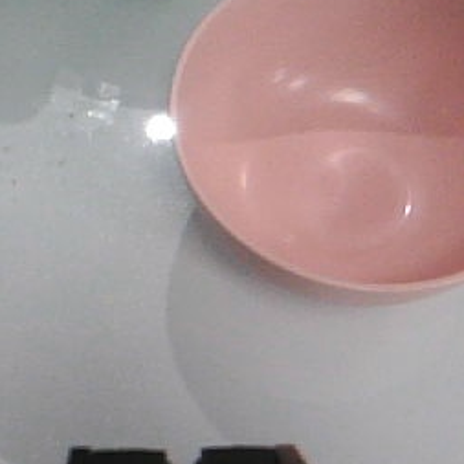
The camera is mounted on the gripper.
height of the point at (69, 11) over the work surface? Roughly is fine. 0 cm
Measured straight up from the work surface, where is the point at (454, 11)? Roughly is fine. 5 cm
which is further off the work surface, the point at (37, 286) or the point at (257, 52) the point at (257, 52)
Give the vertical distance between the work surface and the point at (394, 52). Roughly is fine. 3 cm
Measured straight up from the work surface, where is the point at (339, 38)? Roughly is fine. 3 cm
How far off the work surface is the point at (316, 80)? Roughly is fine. 2 cm
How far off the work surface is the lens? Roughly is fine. 31 cm
